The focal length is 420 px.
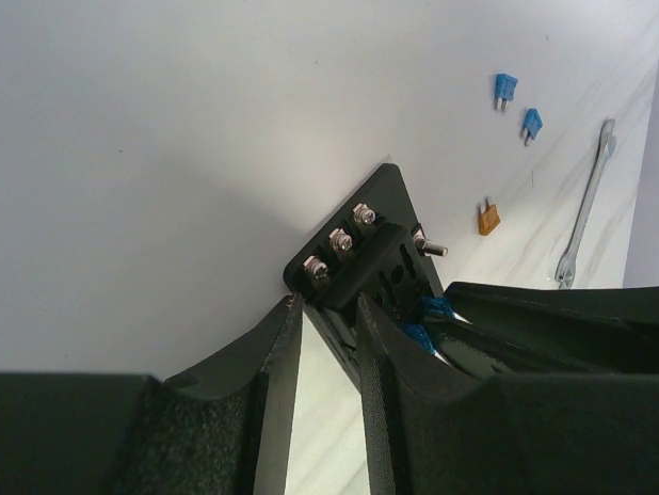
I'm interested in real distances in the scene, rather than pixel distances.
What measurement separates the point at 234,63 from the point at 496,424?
12.1 centimetres

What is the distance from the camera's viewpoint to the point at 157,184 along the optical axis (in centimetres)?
11.4

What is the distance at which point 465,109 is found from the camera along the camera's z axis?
216 millimetres

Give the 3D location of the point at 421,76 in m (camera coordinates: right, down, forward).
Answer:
(0.041, -0.077, 0.187)

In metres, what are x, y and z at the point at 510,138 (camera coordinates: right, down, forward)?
(0.112, -0.068, 0.258)

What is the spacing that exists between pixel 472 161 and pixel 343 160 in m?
0.102

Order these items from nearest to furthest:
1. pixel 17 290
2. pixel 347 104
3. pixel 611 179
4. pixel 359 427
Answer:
pixel 17 290
pixel 347 104
pixel 359 427
pixel 611 179

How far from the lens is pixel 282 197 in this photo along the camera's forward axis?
0.144 metres

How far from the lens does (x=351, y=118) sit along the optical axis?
0.528 ft

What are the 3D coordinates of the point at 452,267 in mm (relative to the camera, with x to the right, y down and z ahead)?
(69, 11, 235)

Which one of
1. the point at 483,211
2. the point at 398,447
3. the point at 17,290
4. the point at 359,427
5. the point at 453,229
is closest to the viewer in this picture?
the point at 398,447

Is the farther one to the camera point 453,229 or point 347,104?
point 453,229

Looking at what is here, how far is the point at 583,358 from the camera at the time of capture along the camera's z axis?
5.89 inches

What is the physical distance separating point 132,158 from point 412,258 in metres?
0.108

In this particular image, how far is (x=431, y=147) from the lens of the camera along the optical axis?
0.659 feet

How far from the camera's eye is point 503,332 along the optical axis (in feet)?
0.561

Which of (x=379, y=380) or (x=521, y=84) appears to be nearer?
(x=379, y=380)

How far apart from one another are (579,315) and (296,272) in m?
0.097

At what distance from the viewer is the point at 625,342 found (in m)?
0.133

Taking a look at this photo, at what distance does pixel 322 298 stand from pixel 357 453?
97 millimetres

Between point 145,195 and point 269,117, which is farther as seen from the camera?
point 269,117

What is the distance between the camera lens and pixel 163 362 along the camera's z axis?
12.4 centimetres
